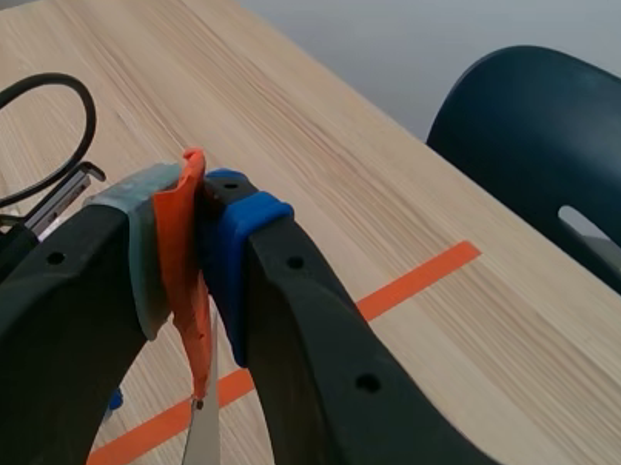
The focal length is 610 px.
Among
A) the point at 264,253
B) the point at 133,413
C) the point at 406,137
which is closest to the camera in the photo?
the point at 264,253

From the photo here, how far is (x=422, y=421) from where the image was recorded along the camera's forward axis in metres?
0.064

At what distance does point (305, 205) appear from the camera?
0.584 m

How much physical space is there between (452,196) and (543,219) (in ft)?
0.425

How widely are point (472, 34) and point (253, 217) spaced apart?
44.00 inches

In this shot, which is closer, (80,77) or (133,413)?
(133,413)

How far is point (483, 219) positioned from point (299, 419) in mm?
539

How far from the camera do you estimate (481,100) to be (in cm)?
68.9

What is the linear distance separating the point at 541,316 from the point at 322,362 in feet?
1.604

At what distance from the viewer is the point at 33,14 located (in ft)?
2.583

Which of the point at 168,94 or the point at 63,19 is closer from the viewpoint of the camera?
the point at 168,94

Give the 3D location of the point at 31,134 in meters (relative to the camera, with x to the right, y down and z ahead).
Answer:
(-0.305, -0.106, 0.627)

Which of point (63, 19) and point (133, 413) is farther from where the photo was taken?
point (63, 19)

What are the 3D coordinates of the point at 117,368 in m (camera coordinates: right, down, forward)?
(-0.033, 0.023, 0.102)

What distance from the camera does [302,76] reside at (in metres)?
0.725

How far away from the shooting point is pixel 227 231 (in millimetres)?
103

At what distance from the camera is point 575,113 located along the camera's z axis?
62.7cm

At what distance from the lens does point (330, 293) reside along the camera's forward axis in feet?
0.274

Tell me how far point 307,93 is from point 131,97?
206 millimetres

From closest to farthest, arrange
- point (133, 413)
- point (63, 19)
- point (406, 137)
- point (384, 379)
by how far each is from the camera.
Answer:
1. point (384, 379)
2. point (133, 413)
3. point (406, 137)
4. point (63, 19)

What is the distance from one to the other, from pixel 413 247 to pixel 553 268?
0.121 m

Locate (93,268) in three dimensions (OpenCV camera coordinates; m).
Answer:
(-0.032, 0.005, 0.087)

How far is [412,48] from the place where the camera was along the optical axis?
3.823ft
